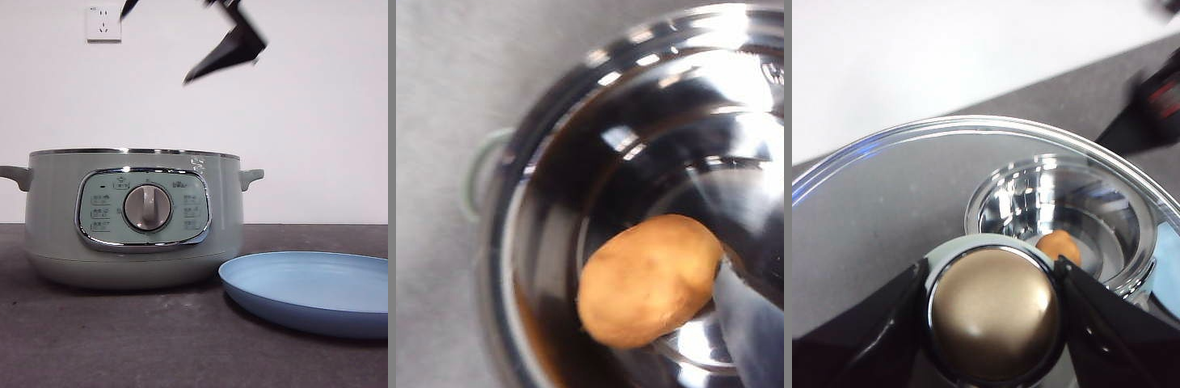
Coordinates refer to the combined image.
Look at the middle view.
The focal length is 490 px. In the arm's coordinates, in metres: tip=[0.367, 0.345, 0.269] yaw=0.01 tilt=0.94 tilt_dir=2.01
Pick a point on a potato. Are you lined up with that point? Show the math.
Potato: pixel (650, 279)
Spot straight below the gripper: (709, 354)
Gap right in the picture ≈ -0.012 m
Gap up in the picture ≈ 0.030 m
Picture right, in the arm's axes = (cos(yaw), sin(yaw)) = (cos(0.01), sin(0.01)) = (1.000, 0.010)
Picture up, in the arm's axes = (-sin(yaw), cos(yaw)) = (-0.010, 1.000)
Move = gap right × picture right + gap up × picture up = -0.012 × (1.000, 0.010) + 0.030 × (-0.010, 1.000) = (-0.012, 0.030) m
Target = tip + move = (0.367, 0.345) + (-0.012, 0.030) = (0.355, 0.375) m
Distance to move = √((-0.012)² + 0.030²) = 0.032 m
Lined up (within 0.02 m)? 0.032 ≥ 0.02, so no
